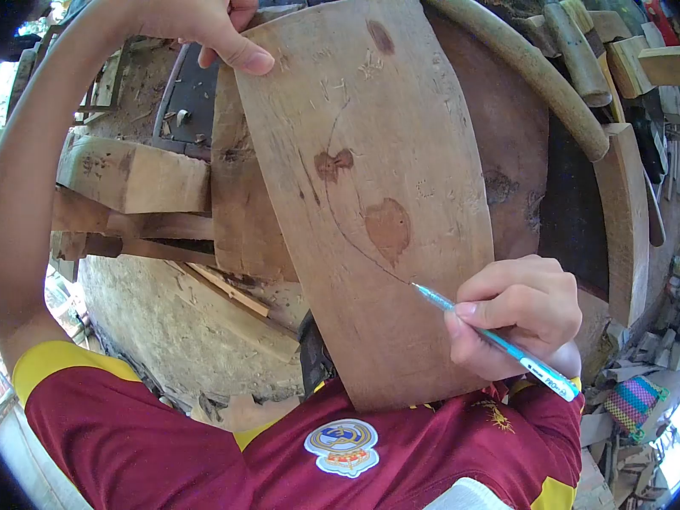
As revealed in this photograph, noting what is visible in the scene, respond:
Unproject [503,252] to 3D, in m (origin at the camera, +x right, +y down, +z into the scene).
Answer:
(0.124, -0.002, 0.172)

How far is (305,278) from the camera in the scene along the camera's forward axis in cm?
18.0

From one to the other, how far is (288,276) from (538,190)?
8.07 inches

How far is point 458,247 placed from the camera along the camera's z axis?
16.4 centimetres

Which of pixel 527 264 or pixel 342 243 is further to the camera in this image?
pixel 342 243

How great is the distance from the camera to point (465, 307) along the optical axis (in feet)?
0.463

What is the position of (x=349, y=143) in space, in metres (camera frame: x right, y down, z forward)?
(0.005, -0.068, 0.148)

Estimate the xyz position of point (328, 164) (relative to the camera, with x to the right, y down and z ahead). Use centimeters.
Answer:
(-0.7, -5.5, 15.4)

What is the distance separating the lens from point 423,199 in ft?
0.513

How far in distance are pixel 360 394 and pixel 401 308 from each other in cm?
9.8

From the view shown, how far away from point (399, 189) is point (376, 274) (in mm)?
59

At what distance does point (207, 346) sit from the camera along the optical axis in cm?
108.8

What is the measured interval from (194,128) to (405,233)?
0.642 ft

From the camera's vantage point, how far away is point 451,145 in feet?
0.468

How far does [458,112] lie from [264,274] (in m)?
0.178

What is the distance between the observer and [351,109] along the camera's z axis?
0.141 m

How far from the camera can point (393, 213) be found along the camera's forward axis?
161 mm

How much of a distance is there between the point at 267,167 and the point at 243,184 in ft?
0.091

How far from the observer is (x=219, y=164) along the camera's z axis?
16.9cm
